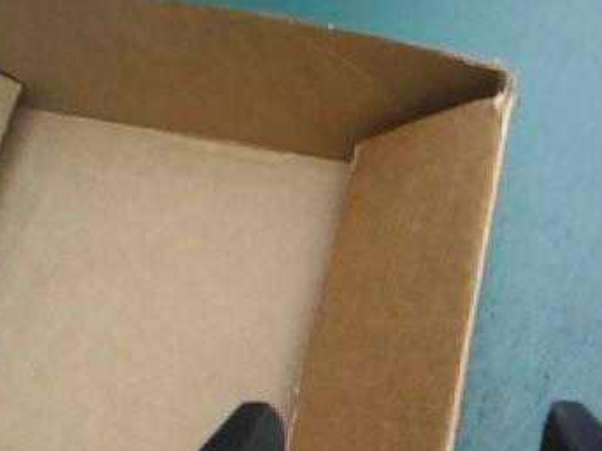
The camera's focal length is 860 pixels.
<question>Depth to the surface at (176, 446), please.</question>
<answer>About 0.373m.</answer>
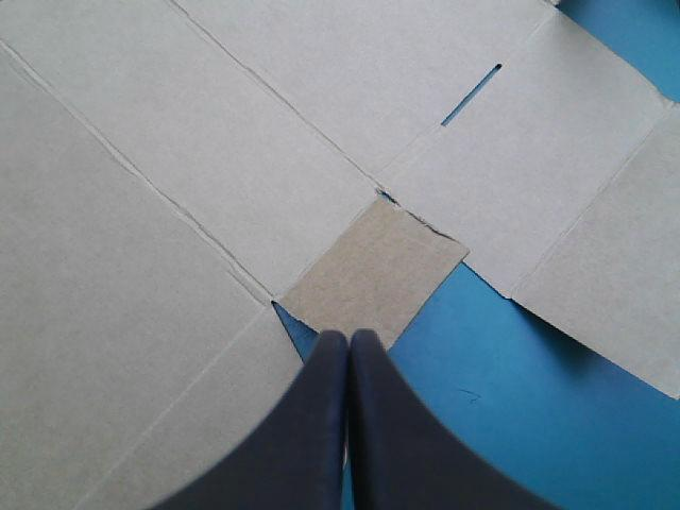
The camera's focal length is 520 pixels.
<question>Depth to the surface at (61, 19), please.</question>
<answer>About 0.358m.</answer>
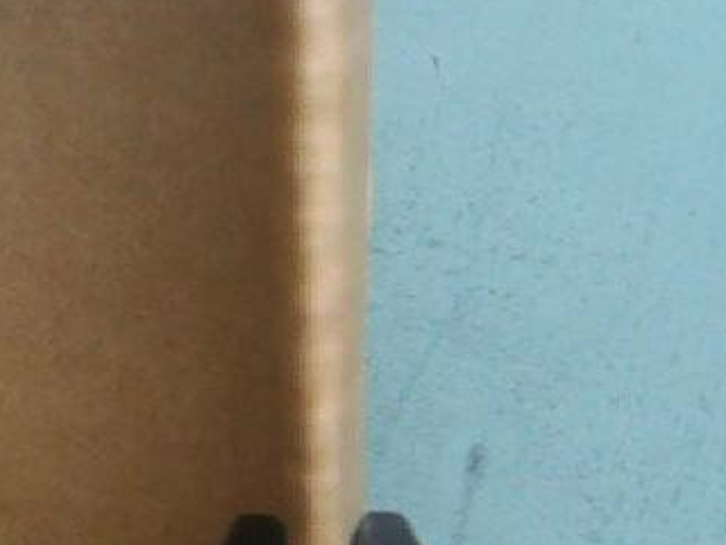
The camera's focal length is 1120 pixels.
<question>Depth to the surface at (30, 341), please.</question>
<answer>About 0.162m.</answer>
